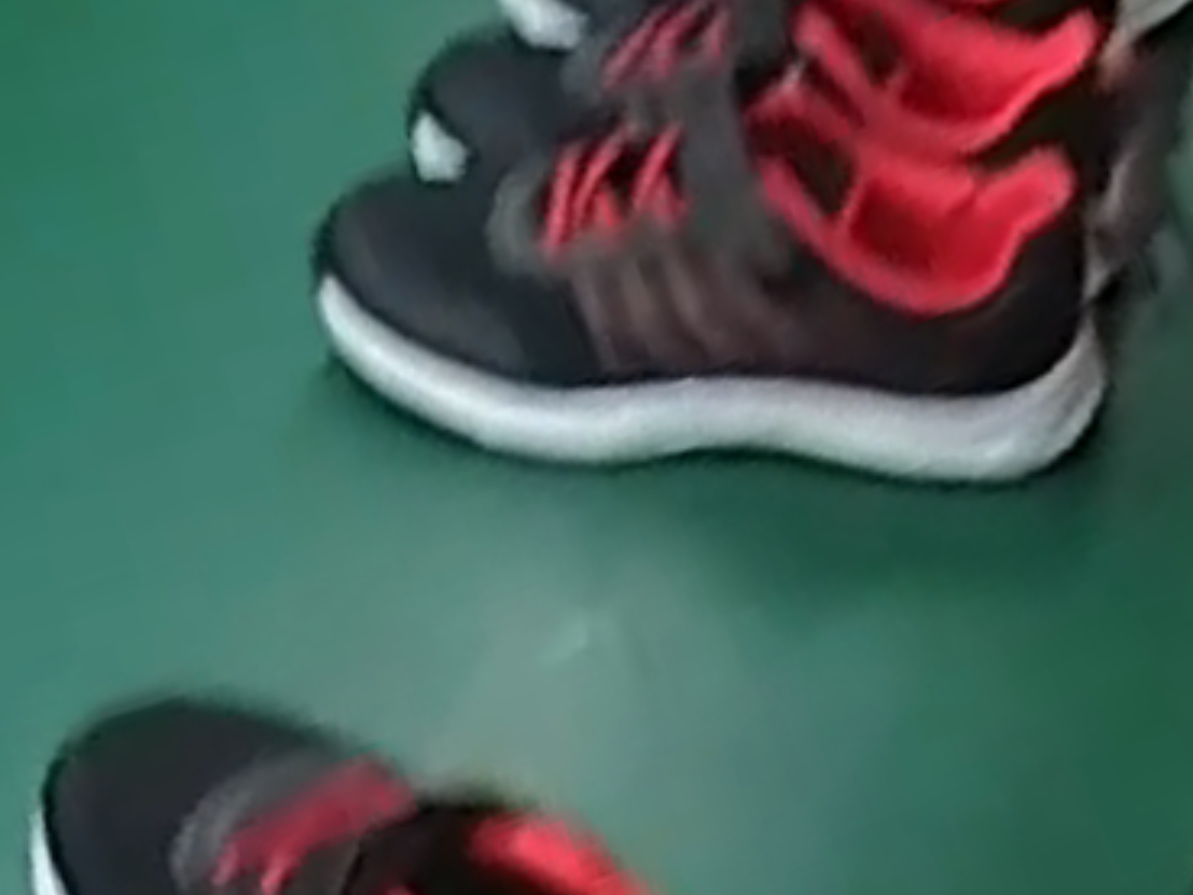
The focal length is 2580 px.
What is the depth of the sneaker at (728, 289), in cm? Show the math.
Edge pixels: (316, 263), (1101, 304)
True size across the line of sight ≈ 23.7 cm
Size in the image = √((1101 - 316)² + (304 - 263)²) = 786 px
Depth = focal length · true size / size in the image = 2580 · 23.7 / 786 = 77.8 cm
